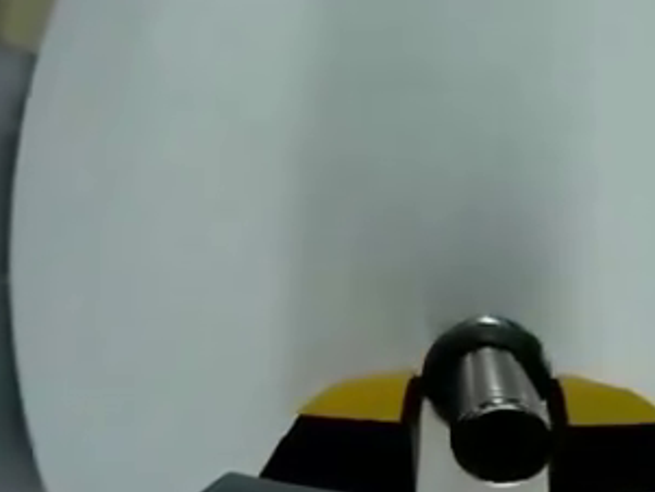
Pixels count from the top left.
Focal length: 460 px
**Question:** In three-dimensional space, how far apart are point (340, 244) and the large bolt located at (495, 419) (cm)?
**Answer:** 8.4 centimetres

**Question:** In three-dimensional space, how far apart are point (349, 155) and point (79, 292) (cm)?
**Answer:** 13.2 centimetres

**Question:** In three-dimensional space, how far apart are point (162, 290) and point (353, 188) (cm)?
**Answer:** 8.3 centimetres

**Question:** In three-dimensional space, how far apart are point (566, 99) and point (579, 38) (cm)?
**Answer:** 2.4 centimetres

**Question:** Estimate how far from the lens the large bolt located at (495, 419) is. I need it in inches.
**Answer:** 2.9 inches

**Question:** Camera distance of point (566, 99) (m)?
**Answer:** 0.129 metres

